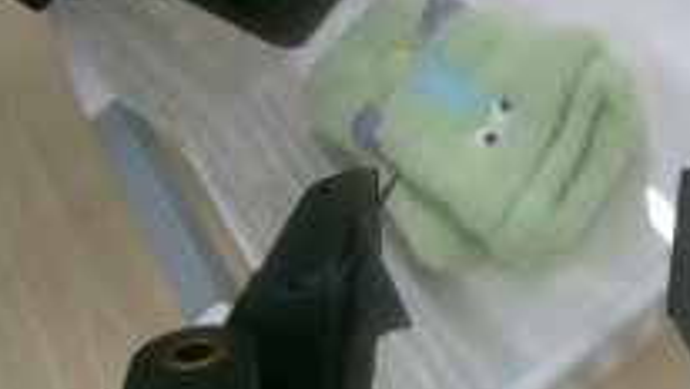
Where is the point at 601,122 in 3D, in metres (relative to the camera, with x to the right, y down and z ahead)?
(0.072, -0.020, 0.197)

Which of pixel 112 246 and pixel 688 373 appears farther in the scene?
pixel 112 246

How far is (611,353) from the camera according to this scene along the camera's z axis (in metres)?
0.177

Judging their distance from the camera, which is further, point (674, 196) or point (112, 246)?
point (112, 246)

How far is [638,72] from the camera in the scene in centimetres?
25.0

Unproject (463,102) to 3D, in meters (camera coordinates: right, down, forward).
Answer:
(0.037, -0.029, 0.223)

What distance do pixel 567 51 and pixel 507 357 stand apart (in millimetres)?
98

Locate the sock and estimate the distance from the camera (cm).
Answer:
(490, 132), 21.7 cm

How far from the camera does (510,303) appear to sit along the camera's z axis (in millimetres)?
237

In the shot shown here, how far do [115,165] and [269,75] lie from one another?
0.368 ft

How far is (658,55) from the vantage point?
0.819 feet

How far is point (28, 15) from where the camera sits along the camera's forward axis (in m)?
0.399

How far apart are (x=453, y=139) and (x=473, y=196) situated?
0.071ft

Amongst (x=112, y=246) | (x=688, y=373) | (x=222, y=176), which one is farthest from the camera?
(x=112, y=246)

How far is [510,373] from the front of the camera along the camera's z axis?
228 mm

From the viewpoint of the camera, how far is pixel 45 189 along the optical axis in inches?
13.55

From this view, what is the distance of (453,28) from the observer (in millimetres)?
231

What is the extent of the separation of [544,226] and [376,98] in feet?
0.251
